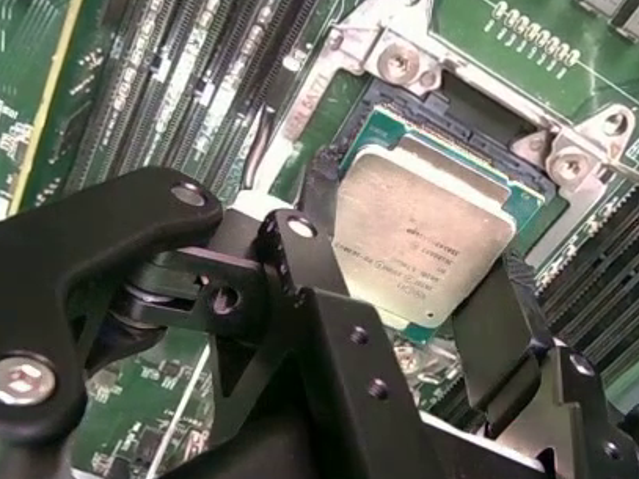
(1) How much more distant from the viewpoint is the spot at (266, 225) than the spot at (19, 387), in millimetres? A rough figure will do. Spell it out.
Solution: fifty-four millimetres
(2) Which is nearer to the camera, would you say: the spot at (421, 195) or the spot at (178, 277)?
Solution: the spot at (178, 277)
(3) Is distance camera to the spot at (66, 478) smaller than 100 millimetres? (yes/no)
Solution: yes
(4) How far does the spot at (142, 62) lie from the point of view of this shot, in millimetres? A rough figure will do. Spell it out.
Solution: one hundred thirty-eight millimetres
